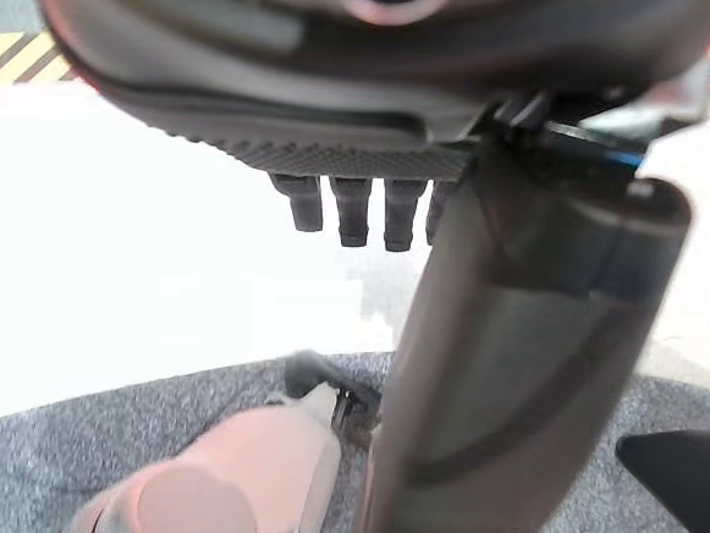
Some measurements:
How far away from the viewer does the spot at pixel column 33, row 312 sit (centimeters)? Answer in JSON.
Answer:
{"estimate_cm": 50.5}
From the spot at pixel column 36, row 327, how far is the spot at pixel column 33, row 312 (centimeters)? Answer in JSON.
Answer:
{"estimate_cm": 2.0}
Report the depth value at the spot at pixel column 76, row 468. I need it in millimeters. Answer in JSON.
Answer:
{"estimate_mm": 481}
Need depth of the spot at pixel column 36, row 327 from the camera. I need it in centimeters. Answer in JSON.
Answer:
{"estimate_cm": 50.2}
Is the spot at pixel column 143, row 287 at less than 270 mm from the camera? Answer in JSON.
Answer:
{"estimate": false}
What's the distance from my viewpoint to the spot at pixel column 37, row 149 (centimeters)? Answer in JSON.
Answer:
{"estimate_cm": 53.5}
